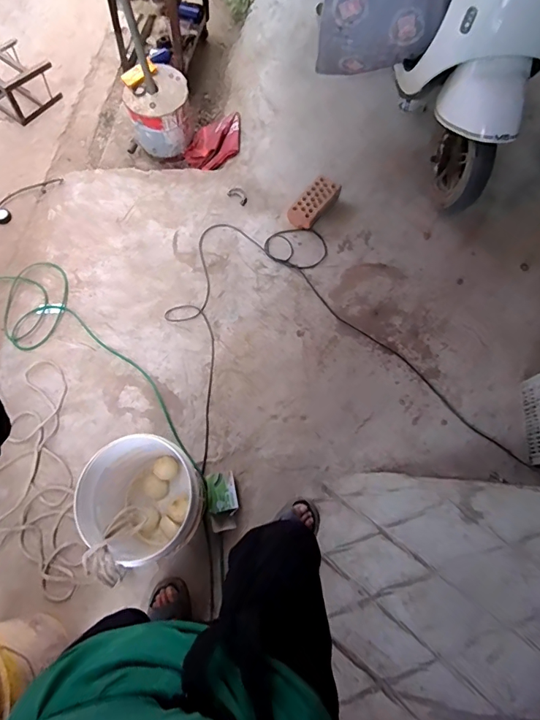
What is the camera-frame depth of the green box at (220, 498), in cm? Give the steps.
Edges: (220, 472), (223, 532)
Physical size across the view ≈ 18.8 cm
Size in pixels = √((223 − 220)² + (532 − 472)²) = 60 px
Focal length ≈ 420 px
Depth = focal length × physical size ÷ size in pixels = 420 × 18.8 ÷ 60 = 131.6 cm
